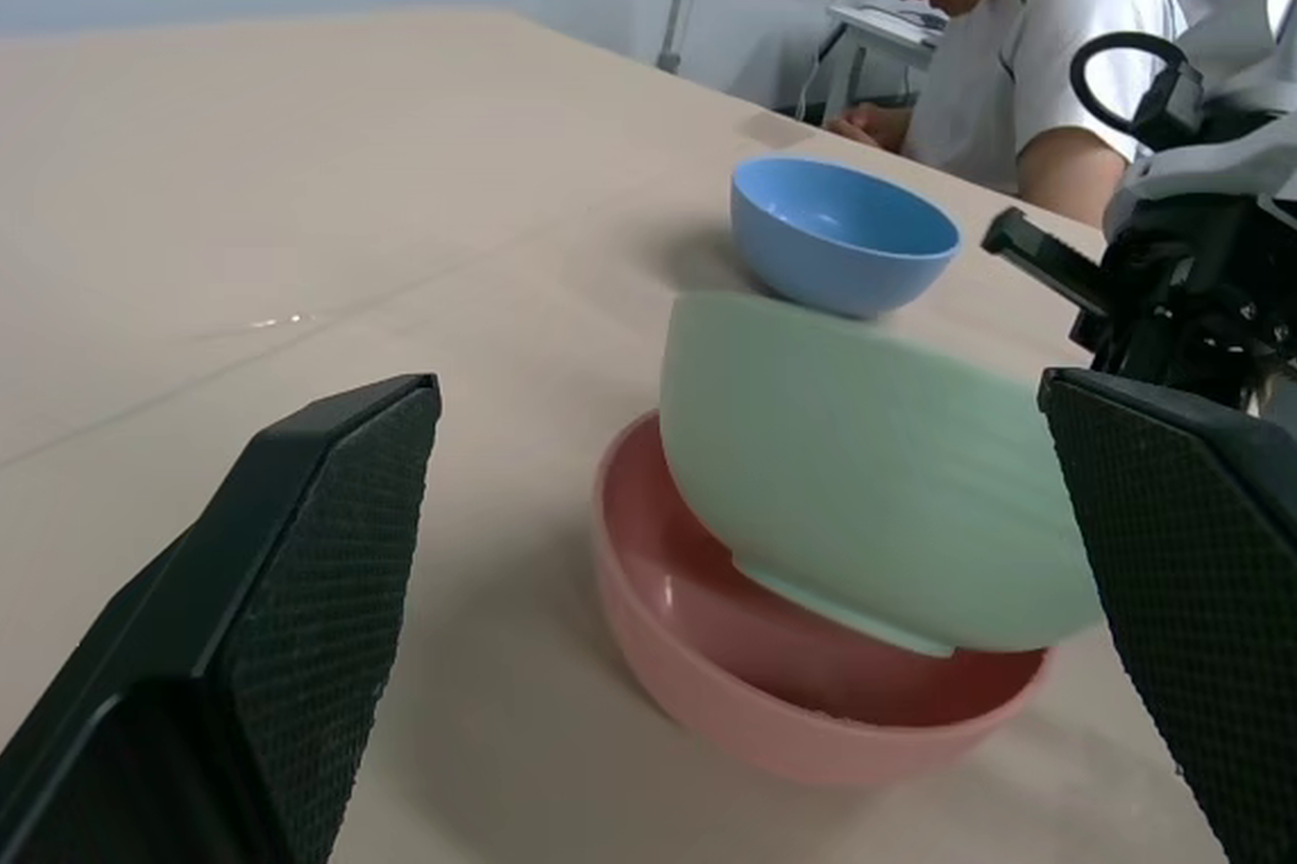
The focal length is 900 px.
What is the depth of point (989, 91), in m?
0.987
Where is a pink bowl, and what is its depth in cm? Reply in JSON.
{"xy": [663, 590], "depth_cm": 27.2}
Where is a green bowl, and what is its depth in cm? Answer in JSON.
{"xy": [874, 477], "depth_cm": 19.4}
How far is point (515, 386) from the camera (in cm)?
36.5
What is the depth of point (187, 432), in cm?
30.6
